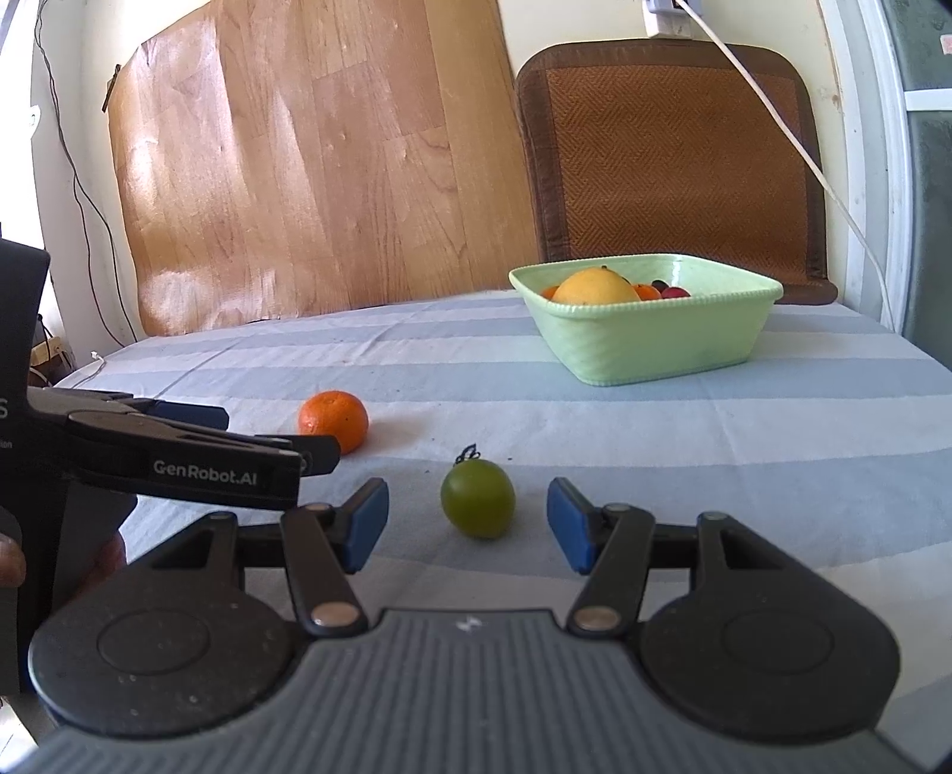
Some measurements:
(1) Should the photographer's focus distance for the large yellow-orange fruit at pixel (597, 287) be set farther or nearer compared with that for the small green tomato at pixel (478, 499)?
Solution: Farther.
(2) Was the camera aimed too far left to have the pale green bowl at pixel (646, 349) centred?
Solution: Yes.
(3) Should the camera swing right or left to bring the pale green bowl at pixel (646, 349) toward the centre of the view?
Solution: Right.
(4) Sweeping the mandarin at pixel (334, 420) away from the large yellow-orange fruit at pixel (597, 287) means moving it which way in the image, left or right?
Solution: Left.
